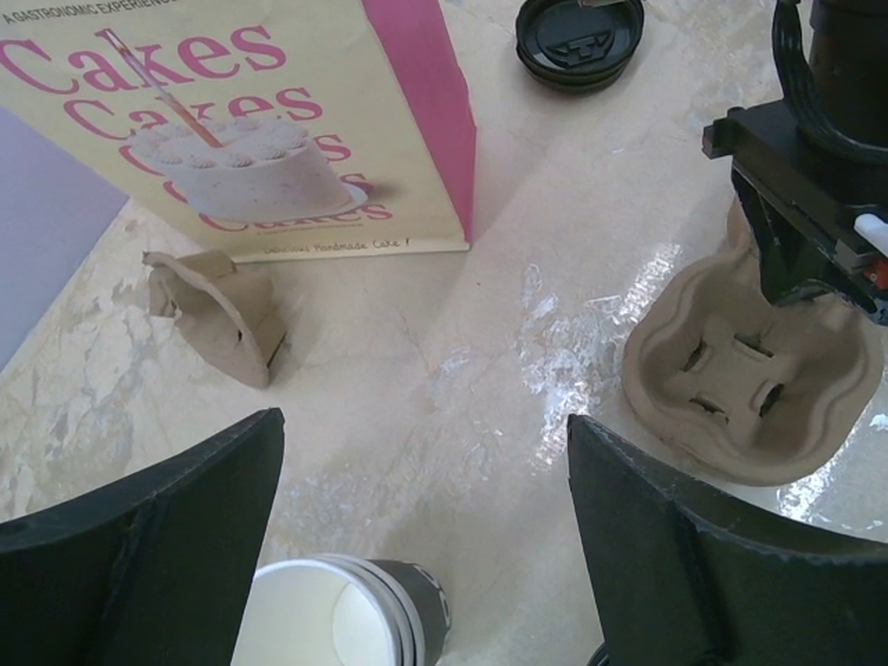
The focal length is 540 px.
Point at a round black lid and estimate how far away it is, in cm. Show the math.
Position in the image: (575, 47)
Opposite edges: (518, 46), (636, 46)
Span in the image = 636 - 518 = 118 px
Actual span ≈ 8.5 cm
Distance from the camera = focal length * actual span / span in the image = 540 * 8.5 / 118 = 38.9 cm
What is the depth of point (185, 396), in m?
0.421
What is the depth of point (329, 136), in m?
0.273
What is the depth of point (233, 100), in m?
0.249
